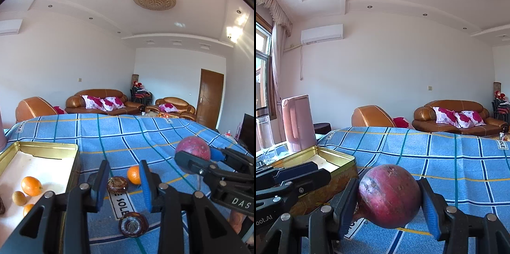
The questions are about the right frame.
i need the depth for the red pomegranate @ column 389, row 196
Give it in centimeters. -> 8.3 cm or so.
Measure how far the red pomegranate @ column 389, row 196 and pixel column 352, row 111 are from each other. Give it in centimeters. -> Looks like 260.1 cm.
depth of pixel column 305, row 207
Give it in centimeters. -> Close to 19.4 cm.
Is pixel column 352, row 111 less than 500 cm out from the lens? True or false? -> True
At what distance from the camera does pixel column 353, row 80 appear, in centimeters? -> Maybe 248.4 cm.
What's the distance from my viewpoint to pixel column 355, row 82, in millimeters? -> 2505 mm, roughly.
